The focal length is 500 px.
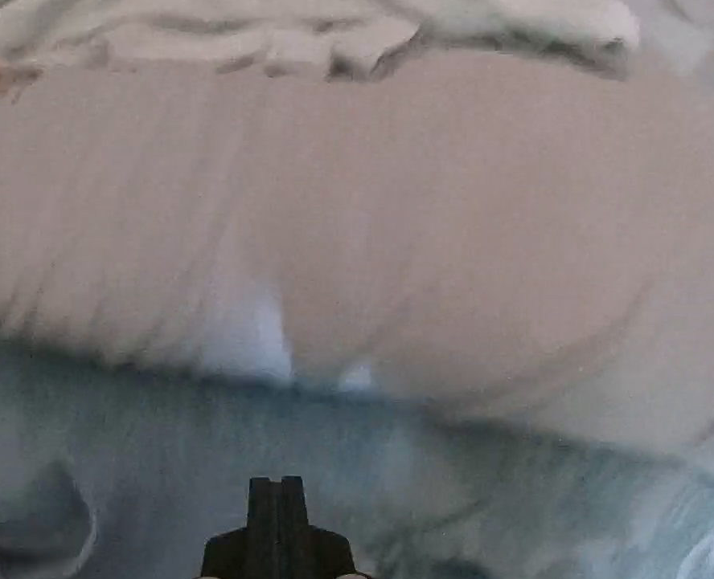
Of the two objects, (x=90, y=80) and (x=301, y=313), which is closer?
(x=301, y=313)

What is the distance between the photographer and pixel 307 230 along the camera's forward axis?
0.183 metres

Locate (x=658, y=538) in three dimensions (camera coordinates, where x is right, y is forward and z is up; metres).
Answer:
(0.126, 0.155, -0.091)

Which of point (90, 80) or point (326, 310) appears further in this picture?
point (90, 80)

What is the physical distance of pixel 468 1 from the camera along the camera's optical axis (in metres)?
0.201

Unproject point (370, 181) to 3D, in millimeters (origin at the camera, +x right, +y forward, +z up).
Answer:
(6, 185, 41)

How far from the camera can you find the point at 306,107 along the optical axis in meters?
0.207

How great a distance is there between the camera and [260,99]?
0.700 feet

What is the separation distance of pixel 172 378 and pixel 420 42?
0.187 meters

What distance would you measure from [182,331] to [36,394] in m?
0.091

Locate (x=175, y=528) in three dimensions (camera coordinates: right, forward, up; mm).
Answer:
(-70, 173, -95)

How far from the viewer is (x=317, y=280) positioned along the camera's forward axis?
0.583 feet

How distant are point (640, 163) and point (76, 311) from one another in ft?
0.800

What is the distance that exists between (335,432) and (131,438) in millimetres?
88

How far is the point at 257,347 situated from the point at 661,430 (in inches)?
5.98

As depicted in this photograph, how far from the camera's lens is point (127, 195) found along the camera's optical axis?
0.199 m

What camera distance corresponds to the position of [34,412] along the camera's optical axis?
0.196m

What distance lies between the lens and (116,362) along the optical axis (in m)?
0.199

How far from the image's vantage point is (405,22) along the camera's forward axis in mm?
209

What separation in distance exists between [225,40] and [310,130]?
0.088 metres

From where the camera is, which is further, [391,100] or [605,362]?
[391,100]
